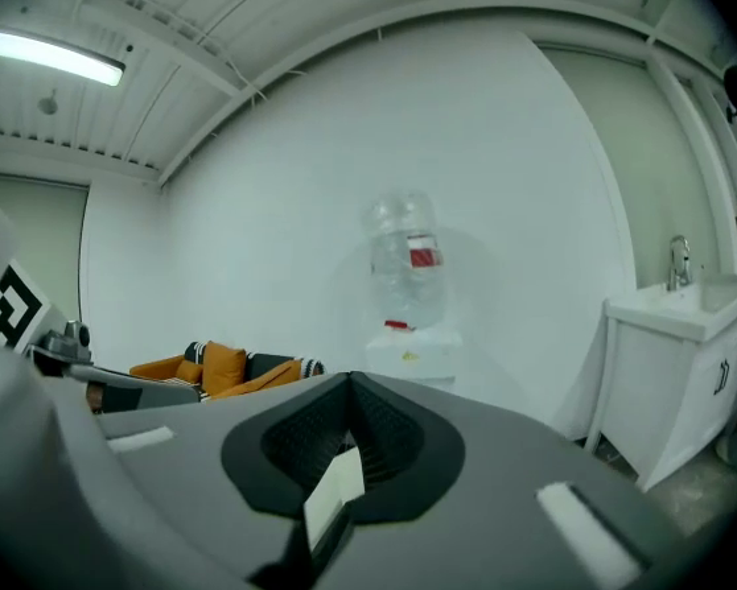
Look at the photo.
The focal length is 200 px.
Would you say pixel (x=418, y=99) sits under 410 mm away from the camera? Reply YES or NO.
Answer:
NO
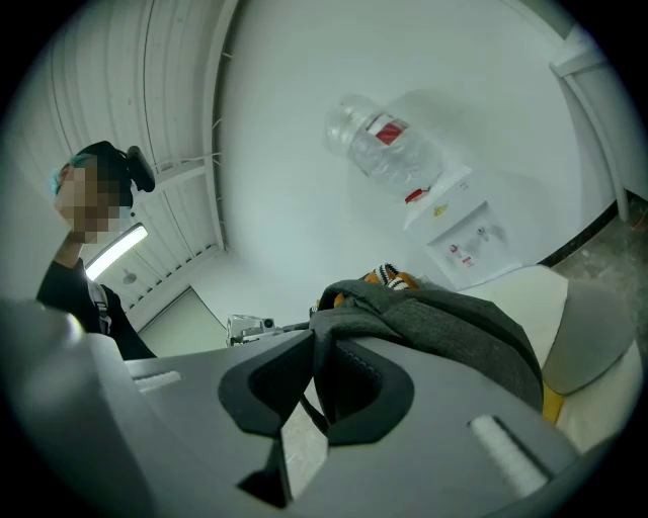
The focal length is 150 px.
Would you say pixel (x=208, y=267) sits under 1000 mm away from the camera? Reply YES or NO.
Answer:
NO
